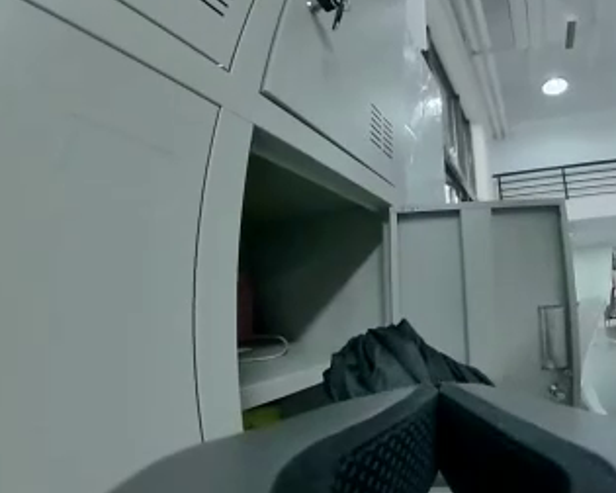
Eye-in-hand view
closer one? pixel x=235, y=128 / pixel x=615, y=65 Pixel x=235, y=128.
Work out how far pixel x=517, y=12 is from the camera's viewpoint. 2.7 metres.
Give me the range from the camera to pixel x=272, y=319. 0.6 metres.
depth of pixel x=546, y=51 3.0 metres.
